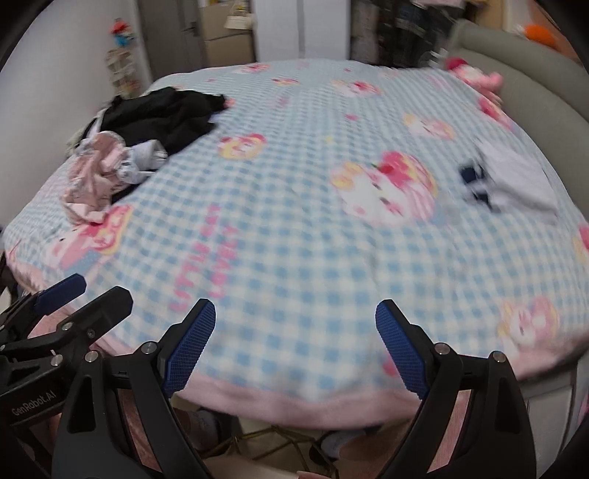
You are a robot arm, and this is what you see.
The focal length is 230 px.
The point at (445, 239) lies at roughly 224 millimeters from the camera.
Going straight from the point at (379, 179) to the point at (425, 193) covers 73 millimeters.
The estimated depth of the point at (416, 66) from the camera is 1315 millimeters.
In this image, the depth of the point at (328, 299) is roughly 216 millimeters.
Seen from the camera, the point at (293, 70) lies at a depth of 847 millimeters.
